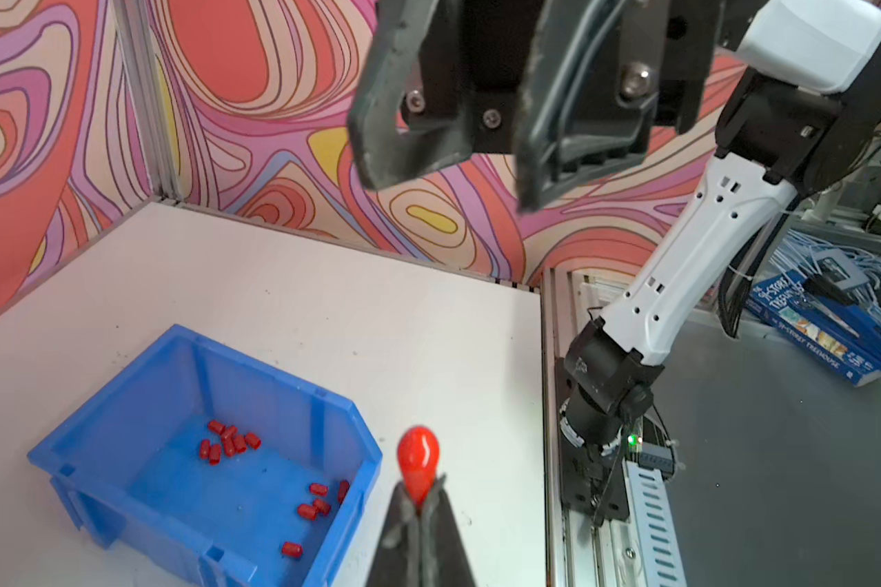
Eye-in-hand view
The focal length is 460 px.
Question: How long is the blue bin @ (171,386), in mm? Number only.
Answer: 252

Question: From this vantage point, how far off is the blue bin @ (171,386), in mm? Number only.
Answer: 475

